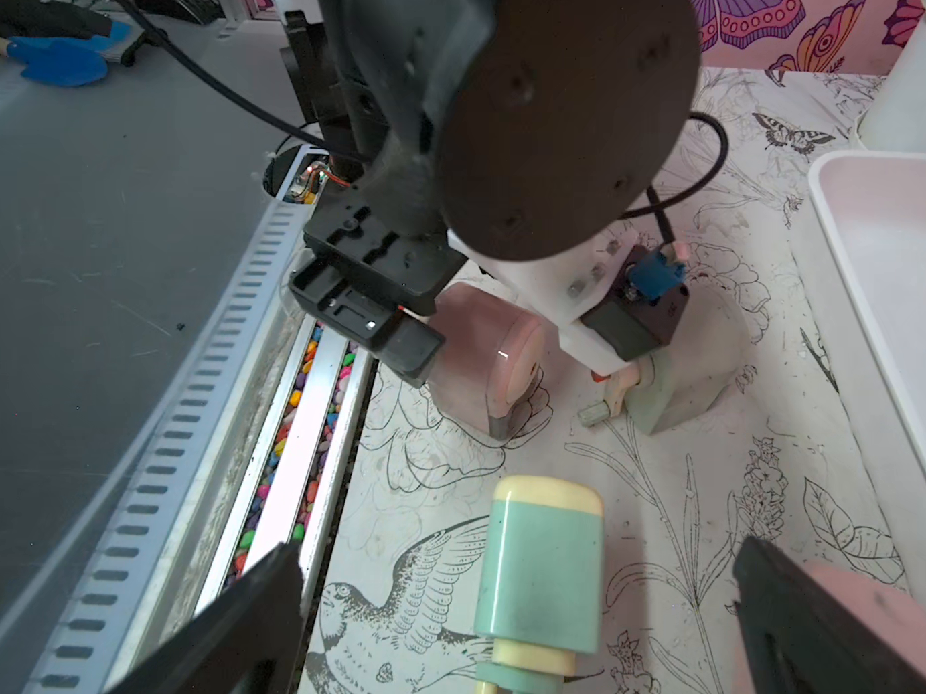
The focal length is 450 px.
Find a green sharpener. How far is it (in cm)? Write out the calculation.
Location: (543, 573)
Edges: (478, 597), (603, 602)
Span in pixels = √((603 − 478)² + (602 − 597)²) = 125 px
Actual span ≈ 5.2 cm
Distance from the camera = focal length × actual span / span in pixels = 450 × 5.2 / 125 = 18.7 cm
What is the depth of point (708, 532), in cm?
27.9
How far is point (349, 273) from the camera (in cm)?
19.2
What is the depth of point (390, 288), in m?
0.181
